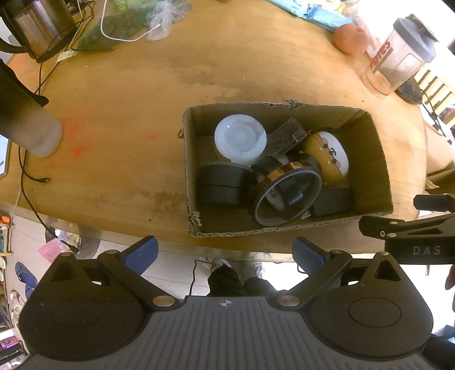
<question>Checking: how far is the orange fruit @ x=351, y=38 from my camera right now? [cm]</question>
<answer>Approximately 29.4 centimetres.</answer>
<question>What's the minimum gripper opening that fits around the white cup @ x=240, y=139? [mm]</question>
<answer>I'd put it at 55 millimetres.</answer>
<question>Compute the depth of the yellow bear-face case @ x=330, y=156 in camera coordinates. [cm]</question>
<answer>About 23.4 centimetres.</answer>
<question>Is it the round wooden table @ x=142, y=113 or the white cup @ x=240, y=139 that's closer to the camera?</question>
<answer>the white cup</answer>
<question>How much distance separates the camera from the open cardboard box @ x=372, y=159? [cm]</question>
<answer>Maybe 22.2 centimetres.</answer>
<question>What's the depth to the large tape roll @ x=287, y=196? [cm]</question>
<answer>Somewhere near 20.3 centimetres.</answer>
